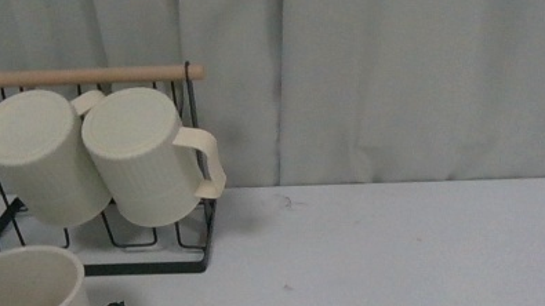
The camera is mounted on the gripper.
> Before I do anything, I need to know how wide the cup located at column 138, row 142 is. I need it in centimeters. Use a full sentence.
The cup located at column 138, row 142 is roughly 8.3 cm across.
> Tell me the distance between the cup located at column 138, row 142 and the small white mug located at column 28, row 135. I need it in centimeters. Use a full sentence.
The distance separating the cup located at column 138, row 142 and the small white mug located at column 28, row 135 is roughly 8.6 cm.
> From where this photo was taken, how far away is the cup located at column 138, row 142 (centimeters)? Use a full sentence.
The cup located at column 138, row 142 sits 40.9 cm from the camera.
